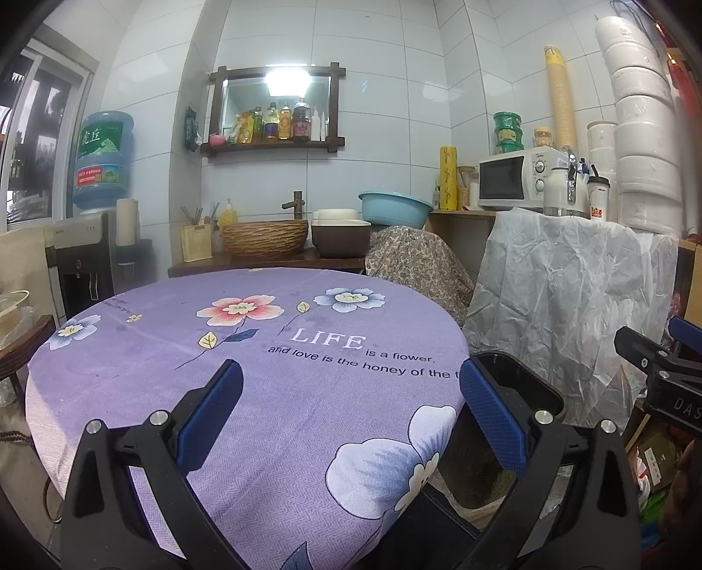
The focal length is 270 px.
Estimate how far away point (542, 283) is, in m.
0.676
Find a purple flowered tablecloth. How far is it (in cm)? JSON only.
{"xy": [263, 351], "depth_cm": 32.0}
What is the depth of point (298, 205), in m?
1.290
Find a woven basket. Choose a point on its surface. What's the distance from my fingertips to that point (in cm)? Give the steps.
Where the fingertips would meet: at (351, 354), depth ≈ 13.1 cm
Woven basket: at (265, 239), depth ≈ 97.4 cm
Forward = object depth − fingertip depth = 97.4 − 13.1 = 84.3 cm
Right of the fingertips ≈ -32.5 cm
Down from the fingertips ≈ -20.6 cm
Distance = √(forward² + right² + down²) = √(84.3² + (-32.5)² + (-20.6)²) = 92.7 cm
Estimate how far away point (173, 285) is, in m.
0.598
